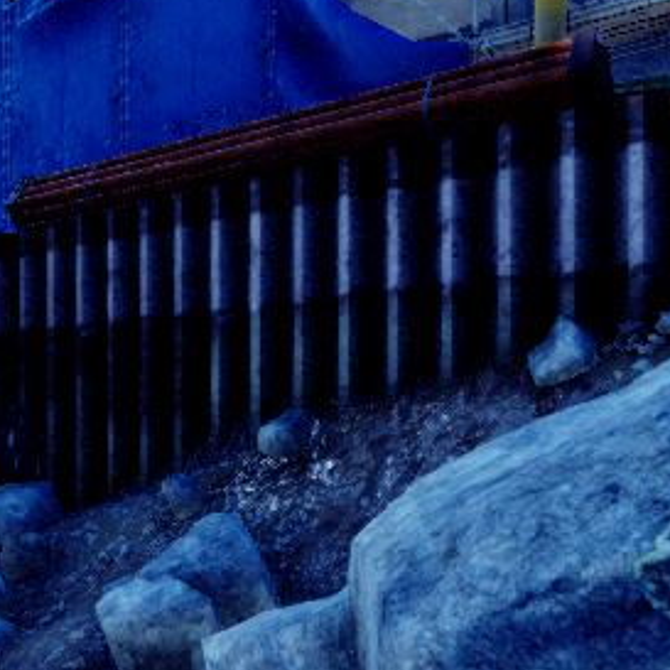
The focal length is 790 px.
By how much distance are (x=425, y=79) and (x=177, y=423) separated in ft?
13.3

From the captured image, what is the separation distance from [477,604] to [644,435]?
384 mm

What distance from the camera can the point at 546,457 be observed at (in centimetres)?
145

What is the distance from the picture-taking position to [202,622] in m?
4.27

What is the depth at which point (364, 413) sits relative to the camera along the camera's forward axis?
6.79 m

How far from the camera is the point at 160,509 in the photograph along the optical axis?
7.08 m

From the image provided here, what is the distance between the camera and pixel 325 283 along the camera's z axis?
747 centimetres

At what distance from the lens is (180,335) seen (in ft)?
26.8

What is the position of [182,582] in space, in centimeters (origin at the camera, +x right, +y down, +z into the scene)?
(-88, 144, 438)

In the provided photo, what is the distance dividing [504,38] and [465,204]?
8028 millimetres

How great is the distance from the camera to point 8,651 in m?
5.32

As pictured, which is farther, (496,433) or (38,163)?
(38,163)

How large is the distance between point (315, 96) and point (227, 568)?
11.9 m

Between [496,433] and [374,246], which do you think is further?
[374,246]

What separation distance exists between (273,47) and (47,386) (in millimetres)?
9179

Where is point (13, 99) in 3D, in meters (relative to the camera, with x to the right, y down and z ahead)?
(-7.79, -5.55, 19.99)

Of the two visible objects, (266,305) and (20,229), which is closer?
(266,305)

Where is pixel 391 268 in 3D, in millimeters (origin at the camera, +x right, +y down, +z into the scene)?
(491, -530, 6952)

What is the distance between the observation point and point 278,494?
21.0 ft

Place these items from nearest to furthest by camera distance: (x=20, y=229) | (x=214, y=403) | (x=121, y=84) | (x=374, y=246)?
1. (x=374, y=246)
2. (x=214, y=403)
3. (x=20, y=229)
4. (x=121, y=84)

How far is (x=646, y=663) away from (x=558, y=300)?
536 centimetres

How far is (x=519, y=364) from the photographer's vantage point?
620cm

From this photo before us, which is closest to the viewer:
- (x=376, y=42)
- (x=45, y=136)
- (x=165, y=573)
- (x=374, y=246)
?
(x=165, y=573)
